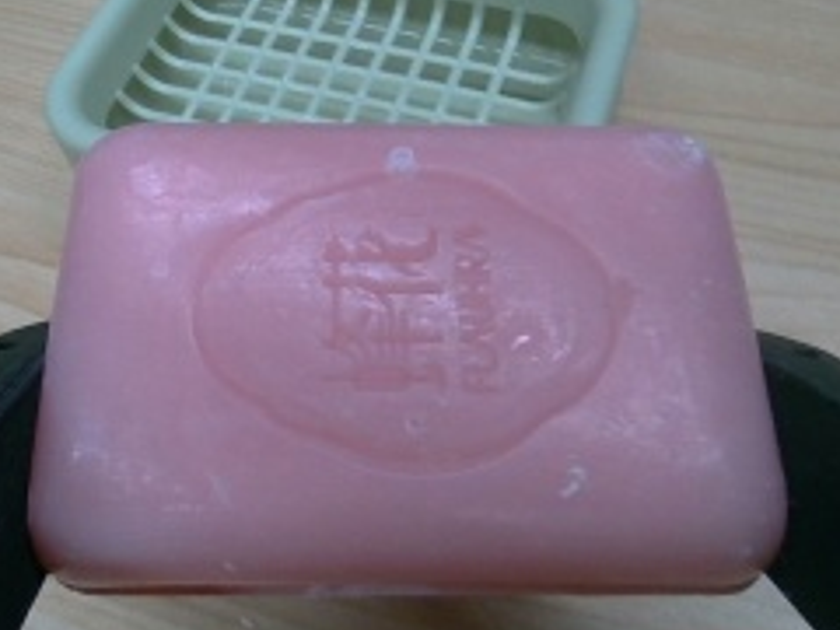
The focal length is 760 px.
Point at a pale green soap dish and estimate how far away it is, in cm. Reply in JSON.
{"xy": [351, 22], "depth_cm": 19.9}
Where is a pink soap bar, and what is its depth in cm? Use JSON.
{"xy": [411, 358], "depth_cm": 7.1}
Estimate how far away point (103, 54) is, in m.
0.179
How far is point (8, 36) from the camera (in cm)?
23.1
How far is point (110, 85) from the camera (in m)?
0.181
